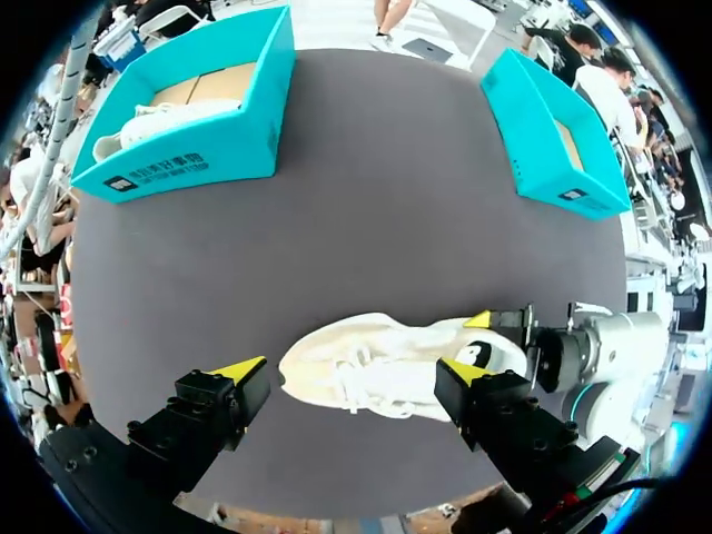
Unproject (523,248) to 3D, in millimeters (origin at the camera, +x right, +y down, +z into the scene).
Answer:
(293, -41, 330)

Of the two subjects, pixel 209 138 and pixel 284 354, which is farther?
pixel 284 354

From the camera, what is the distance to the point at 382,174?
312 mm

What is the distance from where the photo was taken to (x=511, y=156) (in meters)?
0.329

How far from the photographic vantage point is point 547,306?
331 mm

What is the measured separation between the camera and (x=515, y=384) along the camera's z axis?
0.210ft

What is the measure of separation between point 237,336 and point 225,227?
15.1cm

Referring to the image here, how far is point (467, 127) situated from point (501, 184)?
12.1 centimetres

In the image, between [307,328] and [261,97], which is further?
[307,328]

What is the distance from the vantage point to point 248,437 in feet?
0.898

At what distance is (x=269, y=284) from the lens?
0.291 meters

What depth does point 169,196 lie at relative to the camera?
0.921 ft

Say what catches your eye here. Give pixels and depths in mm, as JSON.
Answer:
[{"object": "shoe", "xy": [391, 361], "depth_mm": 210}]

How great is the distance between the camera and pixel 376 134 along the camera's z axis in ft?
1.035

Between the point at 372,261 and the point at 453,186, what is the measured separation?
0.176 meters

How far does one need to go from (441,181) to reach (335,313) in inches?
9.67

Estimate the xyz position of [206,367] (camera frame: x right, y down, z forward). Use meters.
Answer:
(-0.217, 0.140, 0.276)

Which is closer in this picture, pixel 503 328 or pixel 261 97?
pixel 261 97
